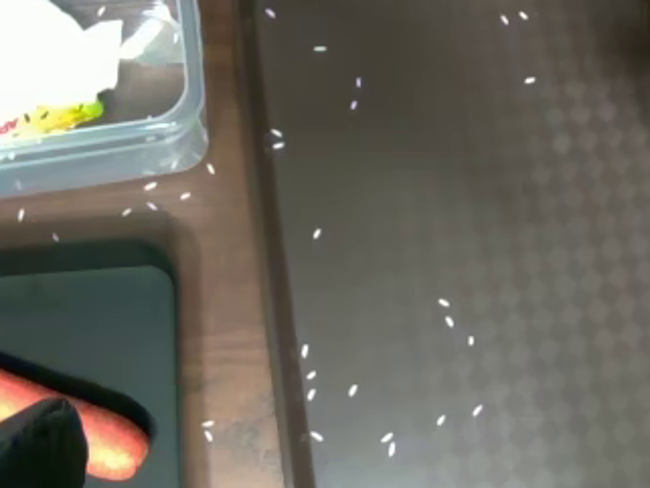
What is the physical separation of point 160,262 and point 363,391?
13.6 cm

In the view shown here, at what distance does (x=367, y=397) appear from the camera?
374mm

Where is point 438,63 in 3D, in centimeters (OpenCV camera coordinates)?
(7.2, -11.4, 40.7)

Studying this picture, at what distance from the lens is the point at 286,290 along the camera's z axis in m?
0.383

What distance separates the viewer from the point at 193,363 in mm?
378

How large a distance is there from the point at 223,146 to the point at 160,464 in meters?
0.179

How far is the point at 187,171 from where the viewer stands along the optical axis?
15.56 inches

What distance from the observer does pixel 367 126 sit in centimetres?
40.0

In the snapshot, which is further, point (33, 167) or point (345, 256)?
point (345, 256)

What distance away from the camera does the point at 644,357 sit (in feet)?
1.242

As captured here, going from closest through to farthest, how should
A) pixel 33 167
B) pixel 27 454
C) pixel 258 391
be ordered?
1. pixel 27 454
2. pixel 33 167
3. pixel 258 391

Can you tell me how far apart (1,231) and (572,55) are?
36.1cm

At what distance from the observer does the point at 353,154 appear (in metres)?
0.396

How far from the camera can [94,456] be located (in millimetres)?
346

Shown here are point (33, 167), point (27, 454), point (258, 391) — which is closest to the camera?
point (27, 454)

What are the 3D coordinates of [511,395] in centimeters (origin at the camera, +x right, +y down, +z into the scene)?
(10.7, 8.7, 37.4)

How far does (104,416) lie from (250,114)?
0.604 ft

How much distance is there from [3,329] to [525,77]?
338mm

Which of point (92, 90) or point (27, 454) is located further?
point (92, 90)

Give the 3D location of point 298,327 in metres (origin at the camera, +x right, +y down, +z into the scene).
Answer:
(-0.014, 0.046, 0.380)

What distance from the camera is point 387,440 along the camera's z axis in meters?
0.370

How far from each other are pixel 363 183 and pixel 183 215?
10.6cm

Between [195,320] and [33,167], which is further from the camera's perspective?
[195,320]
